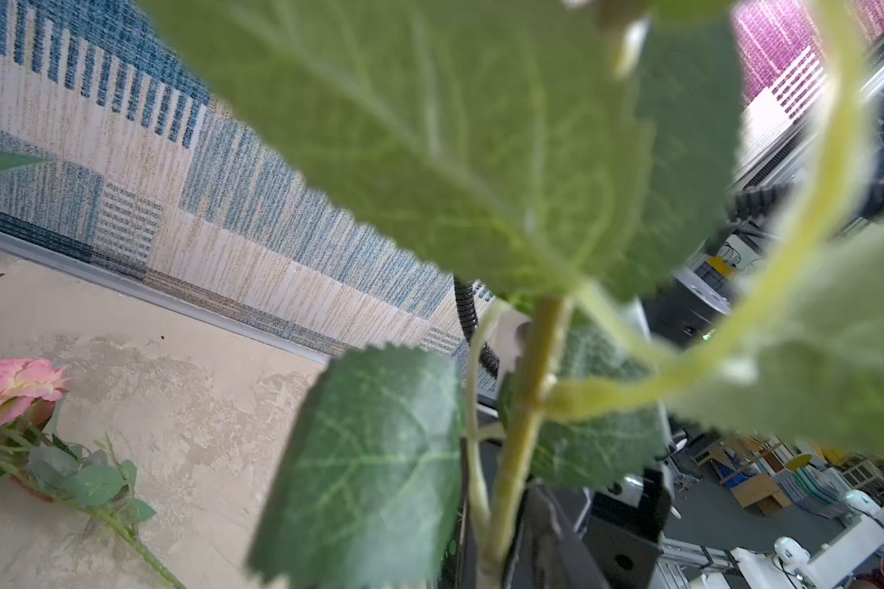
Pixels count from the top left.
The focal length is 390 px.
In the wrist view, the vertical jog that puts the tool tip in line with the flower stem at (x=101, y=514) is 22 centimetres down.
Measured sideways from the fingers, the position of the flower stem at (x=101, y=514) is 29 centimetres to the left.
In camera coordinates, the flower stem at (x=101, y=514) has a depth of 33 centimetres.
